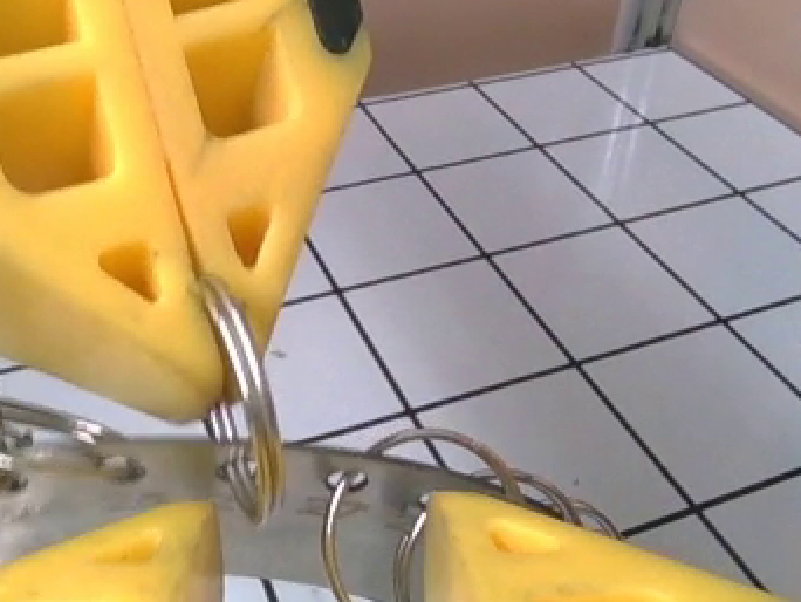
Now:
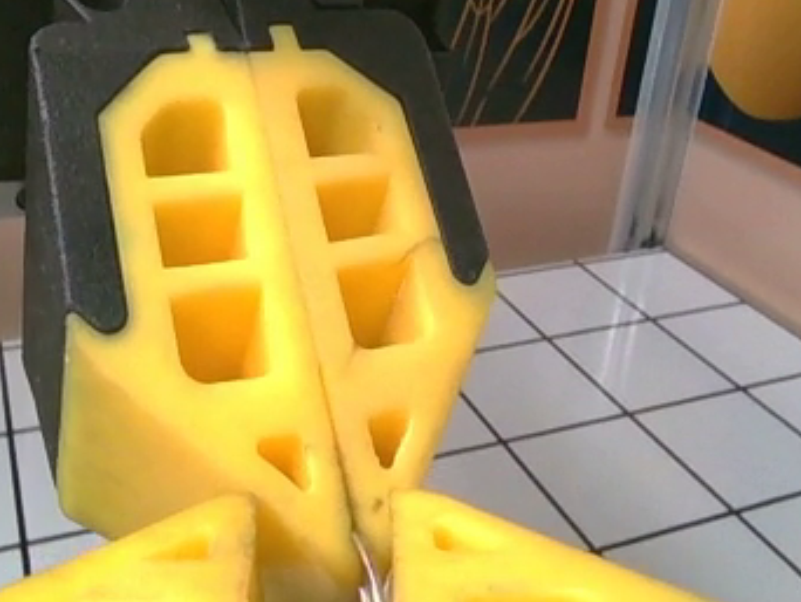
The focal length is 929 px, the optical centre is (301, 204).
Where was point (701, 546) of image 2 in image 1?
[684, 355]
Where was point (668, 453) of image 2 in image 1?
[658, 261]
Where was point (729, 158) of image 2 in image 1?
out of view
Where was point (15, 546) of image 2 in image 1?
out of view
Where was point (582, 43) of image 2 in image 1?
out of view
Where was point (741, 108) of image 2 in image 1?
out of view
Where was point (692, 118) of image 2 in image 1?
out of view
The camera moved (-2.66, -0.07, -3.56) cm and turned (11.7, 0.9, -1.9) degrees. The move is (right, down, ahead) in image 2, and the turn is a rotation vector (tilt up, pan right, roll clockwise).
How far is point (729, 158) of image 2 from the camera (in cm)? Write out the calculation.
Match in image 1: out of view, so can't triangulate
Estimated depth ~ 84.4 cm
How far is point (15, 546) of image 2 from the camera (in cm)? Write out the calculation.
Match in image 1: out of view, so can't triangulate
Estimated depth ~ 50.0 cm
